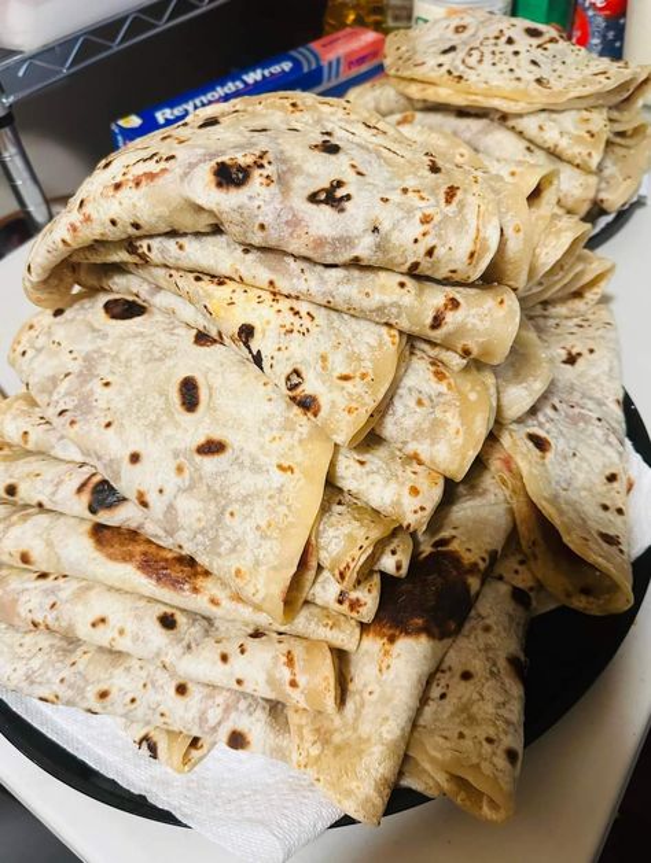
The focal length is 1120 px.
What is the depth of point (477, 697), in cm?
51.9
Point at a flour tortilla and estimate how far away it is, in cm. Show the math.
Location: (280, 191)
Edges: (74, 195), (490, 199)
Size in the image = sqrt((490 - 74)^2 + (199 - 195)^2) = 416 px
True size ≈ 18.3 cm
Depth = focal length * true size / size in the image = 1120 * 18.3 / 416 = 49.3 cm
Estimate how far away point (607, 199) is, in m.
0.794
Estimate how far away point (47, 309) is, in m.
0.597
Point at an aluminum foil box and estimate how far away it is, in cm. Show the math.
Location: (271, 74)
Edges: (111, 129), (383, 44)
Size in the image = sqrt((383 - 111)^2 + (129 - 44)^2) = 285 px
True size ≈ 24.0 cm
Depth = focal length * true size / size in the image = 1120 * 24.0 / 285 = 94.3 cm
